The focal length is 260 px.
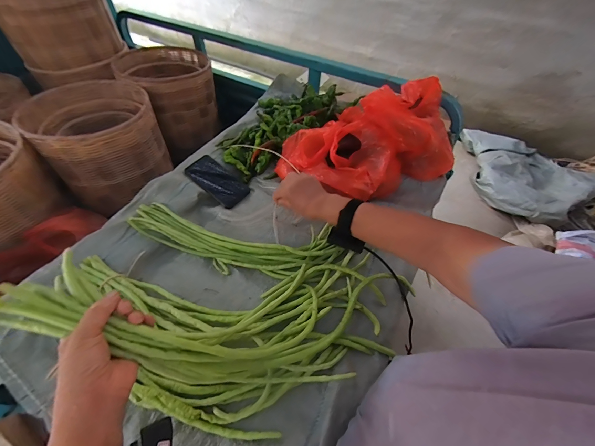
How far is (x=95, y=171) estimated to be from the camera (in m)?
0.77

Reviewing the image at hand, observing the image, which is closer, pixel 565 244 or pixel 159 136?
pixel 159 136

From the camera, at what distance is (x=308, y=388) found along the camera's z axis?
1.282 feet

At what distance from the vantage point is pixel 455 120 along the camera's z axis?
30.10 inches

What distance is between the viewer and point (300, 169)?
25.08 inches

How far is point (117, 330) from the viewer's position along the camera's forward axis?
29.5 centimetres

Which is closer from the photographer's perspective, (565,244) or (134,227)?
(134,227)

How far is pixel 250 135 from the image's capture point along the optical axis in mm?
758

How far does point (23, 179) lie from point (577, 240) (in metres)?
2.64

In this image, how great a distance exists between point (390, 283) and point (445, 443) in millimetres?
319

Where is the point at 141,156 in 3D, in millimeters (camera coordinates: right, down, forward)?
(-493, -211, 828)

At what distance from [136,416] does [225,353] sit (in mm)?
186

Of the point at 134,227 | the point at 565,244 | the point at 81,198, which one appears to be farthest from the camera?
the point at 565,244

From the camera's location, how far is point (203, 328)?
0.44 m

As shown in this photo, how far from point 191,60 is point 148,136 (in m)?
0.51

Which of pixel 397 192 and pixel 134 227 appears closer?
pixel 134 227

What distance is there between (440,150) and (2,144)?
3.896 feet

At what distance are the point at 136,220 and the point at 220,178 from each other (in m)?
0.21

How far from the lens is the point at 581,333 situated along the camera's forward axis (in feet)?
0.61

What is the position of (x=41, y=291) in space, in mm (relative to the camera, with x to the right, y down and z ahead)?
(-287, 77, 294)

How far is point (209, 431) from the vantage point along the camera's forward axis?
37.1 centimetres

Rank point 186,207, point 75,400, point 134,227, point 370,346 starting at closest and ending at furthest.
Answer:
point 75,400, point 370,346, point 134,227, point 186,207

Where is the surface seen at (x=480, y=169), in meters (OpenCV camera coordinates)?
(1.423, -0.417, 2.040)
